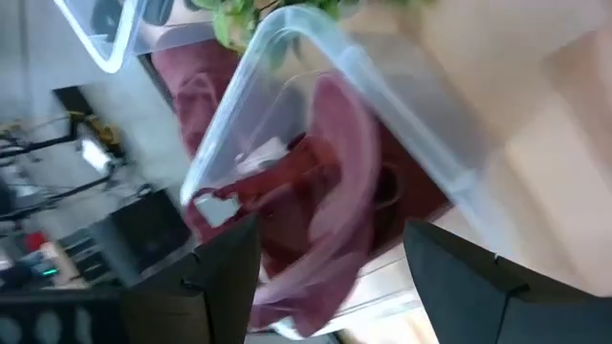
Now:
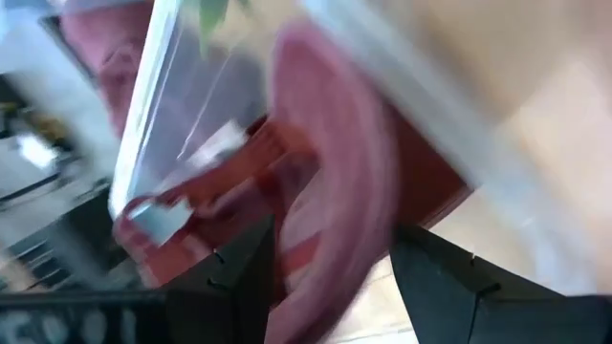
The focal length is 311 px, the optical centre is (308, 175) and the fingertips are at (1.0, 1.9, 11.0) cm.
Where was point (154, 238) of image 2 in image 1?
[210, 222]
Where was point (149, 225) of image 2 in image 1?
[208, 212]
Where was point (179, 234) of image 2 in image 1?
[229, 221]
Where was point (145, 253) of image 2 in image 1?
[201, 233]
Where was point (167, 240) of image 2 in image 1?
[220, 224]
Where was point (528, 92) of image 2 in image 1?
[517, 127]
